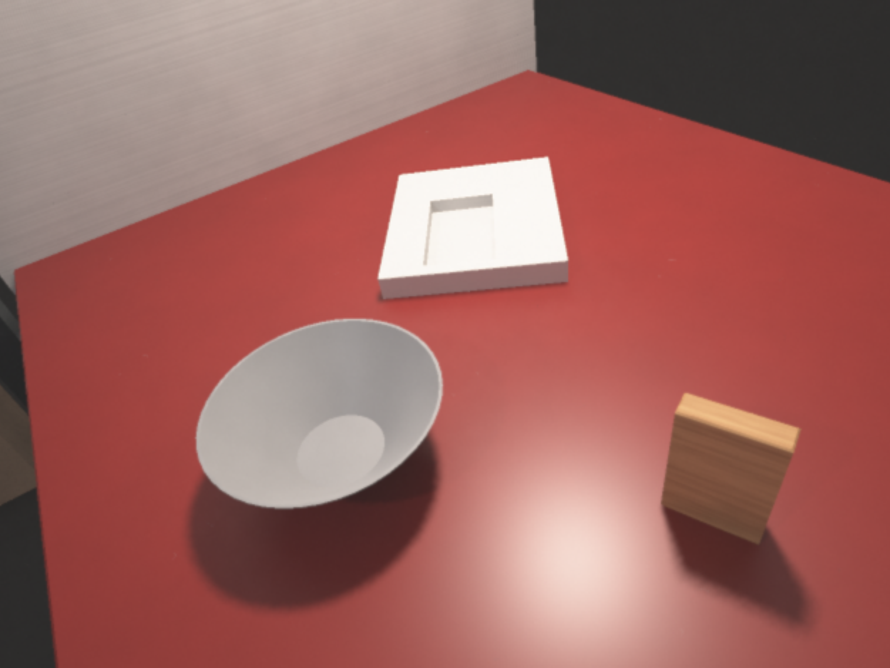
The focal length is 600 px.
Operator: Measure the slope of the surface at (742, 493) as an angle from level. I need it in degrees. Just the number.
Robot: 90
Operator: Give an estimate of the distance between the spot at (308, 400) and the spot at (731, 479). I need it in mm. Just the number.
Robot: 211
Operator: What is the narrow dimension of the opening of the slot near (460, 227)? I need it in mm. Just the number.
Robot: 49
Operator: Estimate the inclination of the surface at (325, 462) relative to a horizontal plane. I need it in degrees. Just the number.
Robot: 0
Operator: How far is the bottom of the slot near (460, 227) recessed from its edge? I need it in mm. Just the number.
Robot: 11
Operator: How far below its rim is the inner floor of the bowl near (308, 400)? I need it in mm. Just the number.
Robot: 39
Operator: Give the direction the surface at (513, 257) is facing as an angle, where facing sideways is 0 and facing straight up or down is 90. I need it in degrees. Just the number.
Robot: 90
